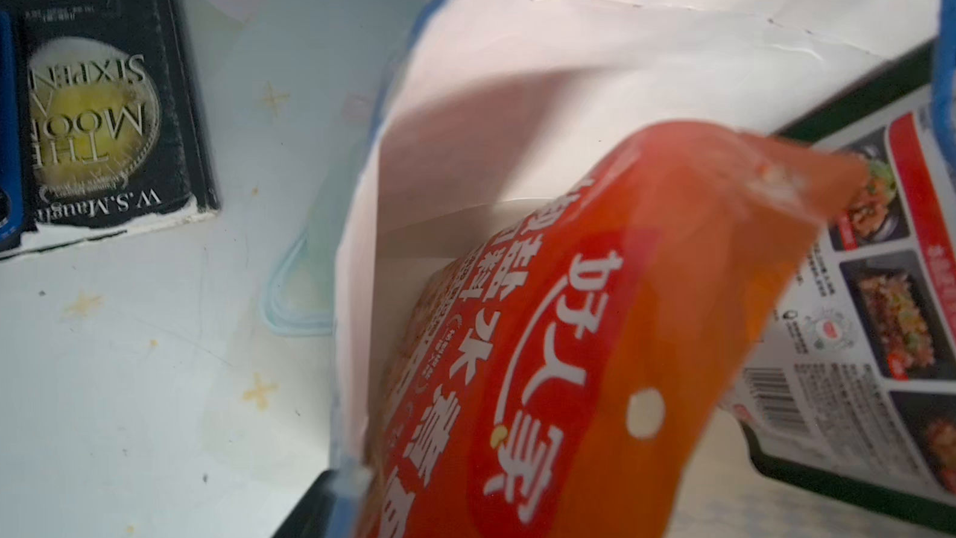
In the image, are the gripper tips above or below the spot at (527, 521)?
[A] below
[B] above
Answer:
[B] above
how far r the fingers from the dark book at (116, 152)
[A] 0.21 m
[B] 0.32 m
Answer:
[B] 0.32 m
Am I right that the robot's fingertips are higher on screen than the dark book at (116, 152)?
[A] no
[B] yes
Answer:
[A] no
